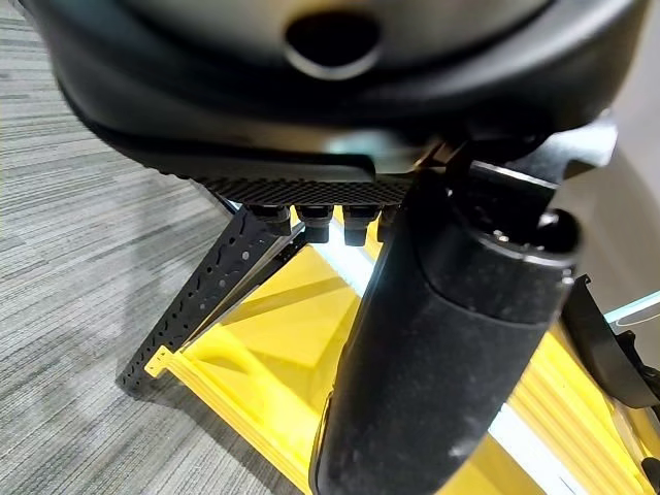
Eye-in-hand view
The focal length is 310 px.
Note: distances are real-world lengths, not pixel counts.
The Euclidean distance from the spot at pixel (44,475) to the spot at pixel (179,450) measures 18 cm.
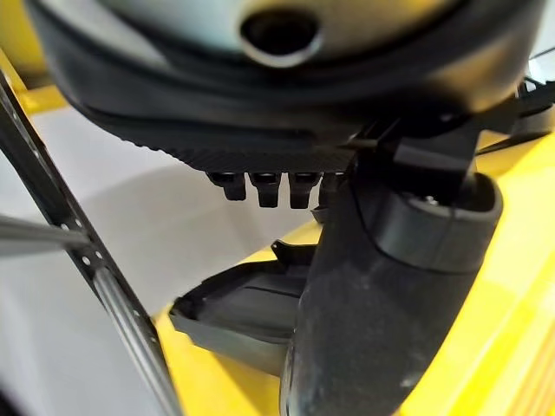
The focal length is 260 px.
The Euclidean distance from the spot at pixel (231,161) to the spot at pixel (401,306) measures 7 cm.
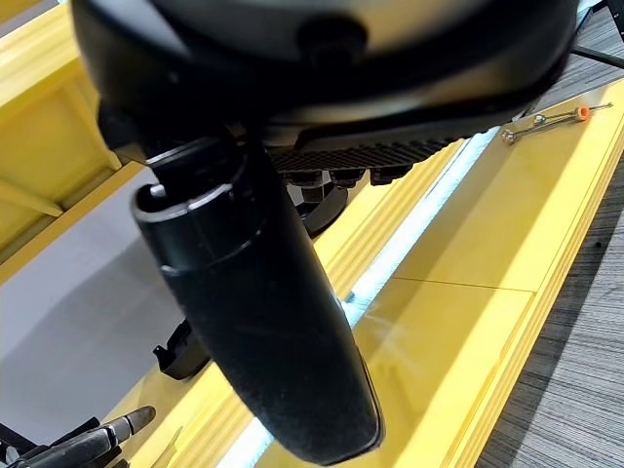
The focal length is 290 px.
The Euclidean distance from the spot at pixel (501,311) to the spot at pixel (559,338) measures 24 cm.
